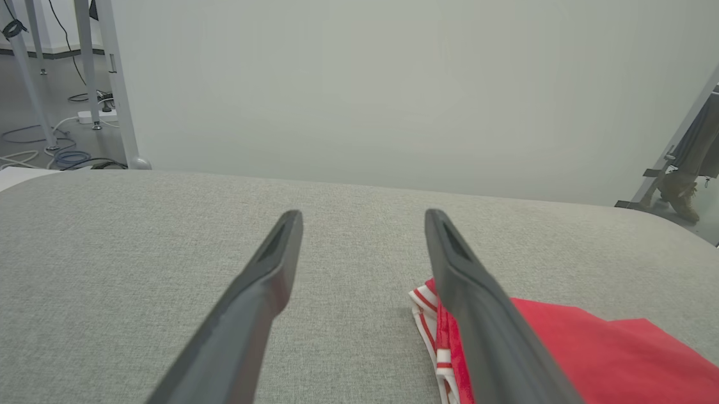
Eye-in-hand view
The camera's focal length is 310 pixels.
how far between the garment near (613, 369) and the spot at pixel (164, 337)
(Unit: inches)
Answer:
12.0 inches
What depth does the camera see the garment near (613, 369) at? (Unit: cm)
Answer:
20.1 centimetres
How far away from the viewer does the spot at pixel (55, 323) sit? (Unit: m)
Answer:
0.207 metres
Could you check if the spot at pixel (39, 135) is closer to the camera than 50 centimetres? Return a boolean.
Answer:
False
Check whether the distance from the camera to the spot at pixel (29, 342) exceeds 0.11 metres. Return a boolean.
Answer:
True
